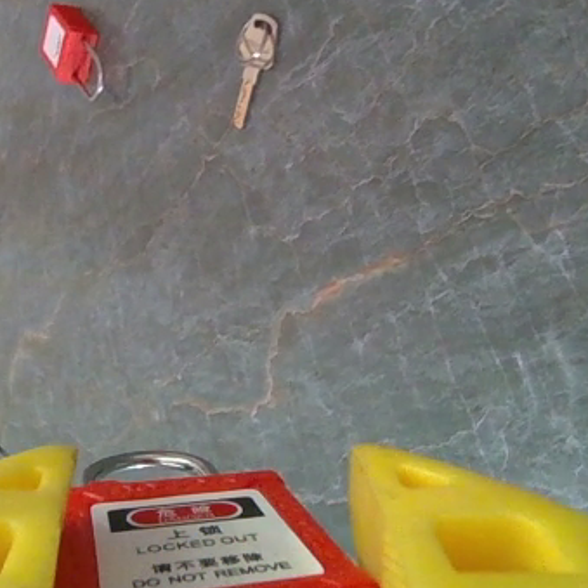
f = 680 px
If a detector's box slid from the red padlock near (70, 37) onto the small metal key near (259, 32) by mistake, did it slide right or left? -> right
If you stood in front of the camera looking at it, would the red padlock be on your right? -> yes
